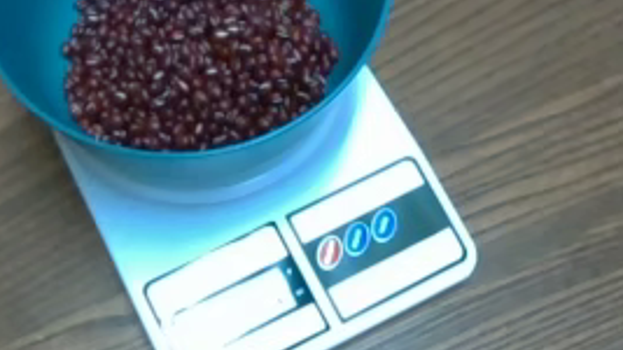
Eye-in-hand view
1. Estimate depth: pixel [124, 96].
33.4cm
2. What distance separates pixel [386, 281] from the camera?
34.9cm
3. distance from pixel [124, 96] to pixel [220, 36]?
5.1cm
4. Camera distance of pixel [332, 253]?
34.9cm
